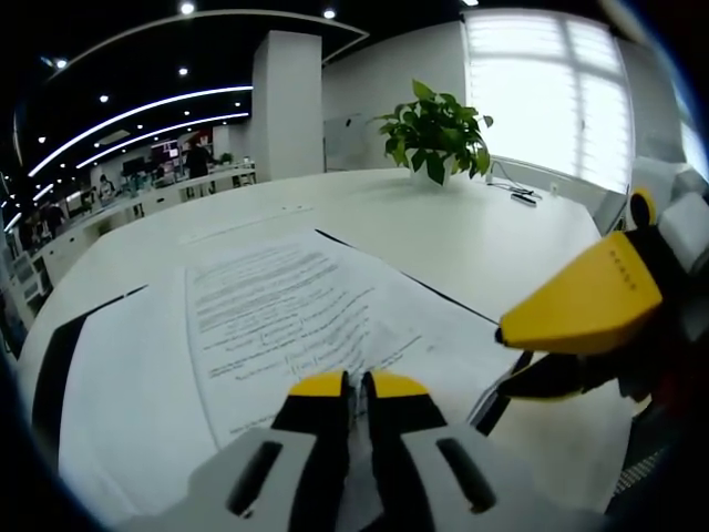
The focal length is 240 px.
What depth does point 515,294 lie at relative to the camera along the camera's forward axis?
0.195m

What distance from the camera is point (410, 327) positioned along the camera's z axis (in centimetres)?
15.0

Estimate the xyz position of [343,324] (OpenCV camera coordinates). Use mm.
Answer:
(-9, 39, 155)

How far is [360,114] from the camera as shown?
275.7 centimetres

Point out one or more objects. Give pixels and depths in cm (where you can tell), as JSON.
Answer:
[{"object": "printed page", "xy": [289, 311], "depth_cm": 16.6}, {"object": "potted plant", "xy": [438, 133]}]

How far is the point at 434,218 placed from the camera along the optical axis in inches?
15.85

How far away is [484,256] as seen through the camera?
0.269 m

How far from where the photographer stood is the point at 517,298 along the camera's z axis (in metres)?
0.188

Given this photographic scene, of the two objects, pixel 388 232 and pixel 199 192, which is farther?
pixel 199 192

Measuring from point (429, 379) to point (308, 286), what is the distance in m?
0.124

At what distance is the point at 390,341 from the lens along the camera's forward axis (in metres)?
0.139

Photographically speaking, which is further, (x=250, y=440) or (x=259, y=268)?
(x=259, y=268)

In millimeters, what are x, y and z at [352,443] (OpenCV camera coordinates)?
(-2, 80, 82)

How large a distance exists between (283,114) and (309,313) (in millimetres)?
2813

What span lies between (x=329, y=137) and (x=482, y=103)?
2334 millimetres

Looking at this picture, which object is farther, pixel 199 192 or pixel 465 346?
pixel 199 192

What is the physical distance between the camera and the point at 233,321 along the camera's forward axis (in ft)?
0.504

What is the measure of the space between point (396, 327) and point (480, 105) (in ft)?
8.346
